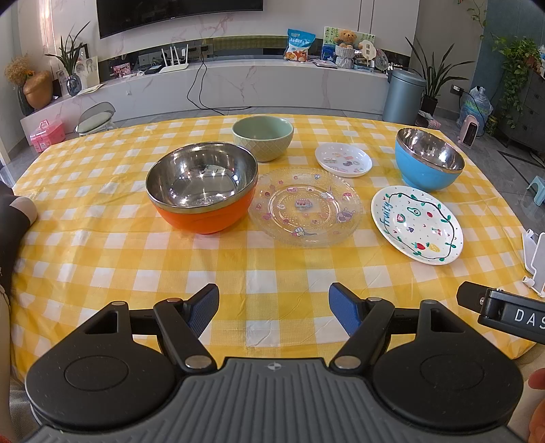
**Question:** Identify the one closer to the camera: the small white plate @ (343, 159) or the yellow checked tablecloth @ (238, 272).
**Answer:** The yellow checked tablecloth

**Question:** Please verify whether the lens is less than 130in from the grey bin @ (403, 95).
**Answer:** Yep

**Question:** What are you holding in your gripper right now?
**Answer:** Nothing, the gripper is empty.

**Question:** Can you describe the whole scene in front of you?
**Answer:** A table covered with a yellow and white checked cloth holds several bowls and plates, including orange and blue steel-lined bowls, a pale green bowl, a clear plate and a white patterned plate. Behind it is a long marble-fronted bench with various items on top and a TV above. Potted plants stand on both sides of the room.

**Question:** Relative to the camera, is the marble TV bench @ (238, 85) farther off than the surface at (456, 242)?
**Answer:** Yep

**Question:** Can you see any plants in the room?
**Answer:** Yes, there are several.

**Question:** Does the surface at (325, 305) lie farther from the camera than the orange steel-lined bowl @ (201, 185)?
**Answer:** Nope

